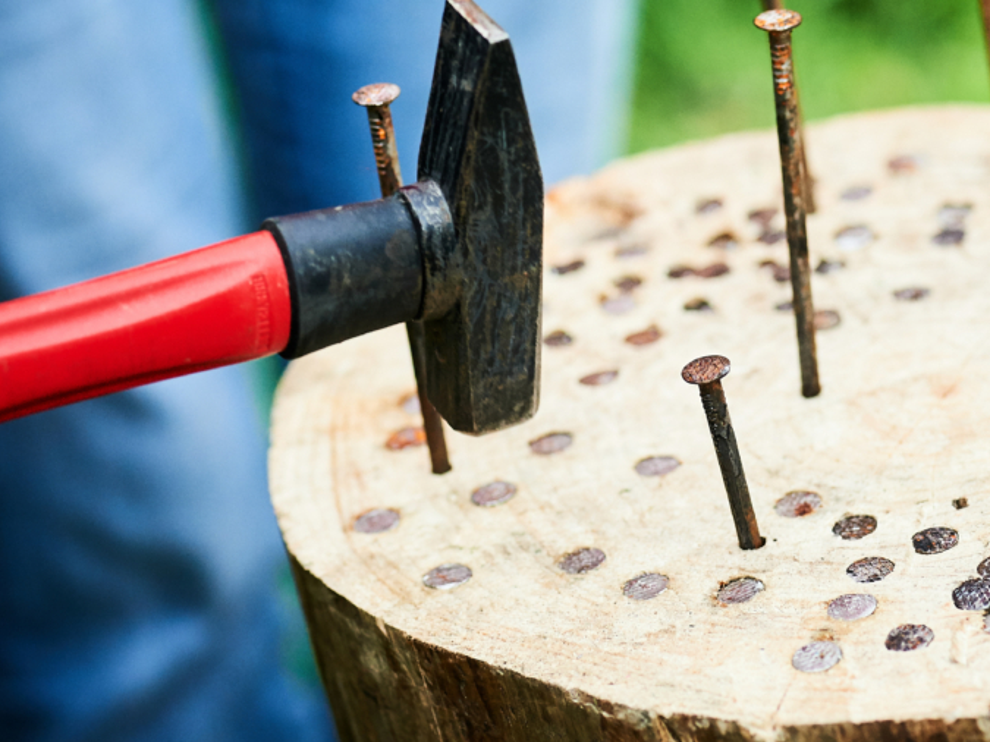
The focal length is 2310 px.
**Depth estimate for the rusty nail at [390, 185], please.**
Maybe 62 centimetres.

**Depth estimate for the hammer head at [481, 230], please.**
Maybe 58 centimetres.

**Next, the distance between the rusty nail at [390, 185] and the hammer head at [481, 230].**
Roughly 5 centimetres in a straight line.

